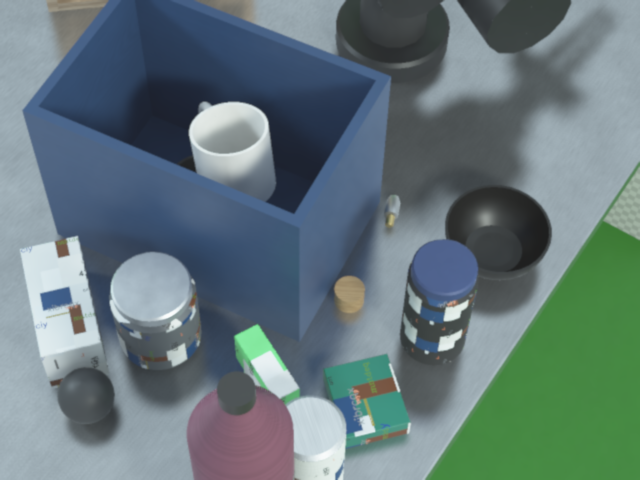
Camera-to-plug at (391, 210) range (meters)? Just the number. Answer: 1.46
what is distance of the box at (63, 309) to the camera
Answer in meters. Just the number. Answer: 1.32
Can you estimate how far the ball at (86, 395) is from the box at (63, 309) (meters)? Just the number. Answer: 0.09
